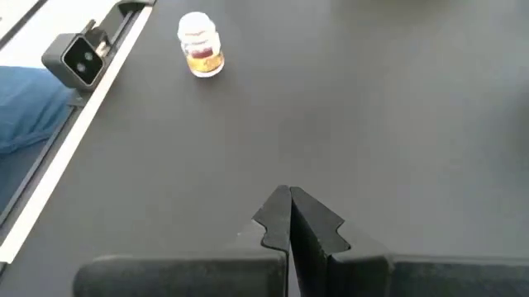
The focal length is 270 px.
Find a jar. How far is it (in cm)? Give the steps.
Pixel: (199, 38)
Opposite edges: (182, 49), (219, 39)
Apparent span = sqrt((219 - 182)^2 + (49 - 39)^2) = 38 px
True span ≈ 4.1 cm
Depth = focal length * true span / apparent span = 270 * 4.1 / 38 = 29.1 cm
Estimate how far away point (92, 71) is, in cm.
30.7
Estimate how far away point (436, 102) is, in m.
0.28
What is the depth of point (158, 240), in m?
0.23
